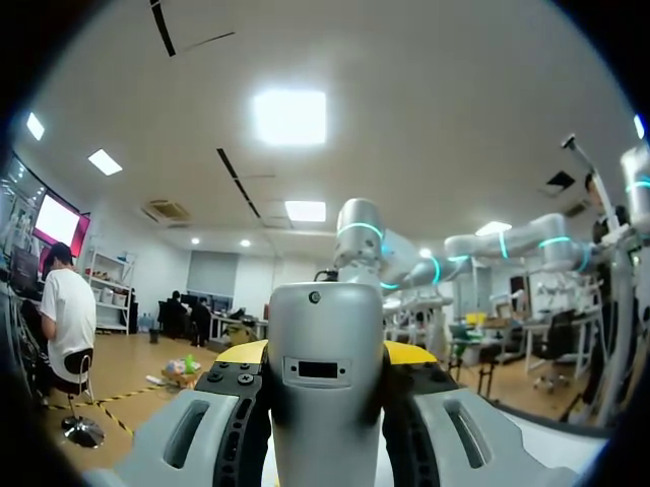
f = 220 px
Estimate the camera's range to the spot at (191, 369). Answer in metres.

1.78 metres.

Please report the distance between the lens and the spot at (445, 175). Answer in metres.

2.24 metres.

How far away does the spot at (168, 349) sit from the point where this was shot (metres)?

2.75 metres.

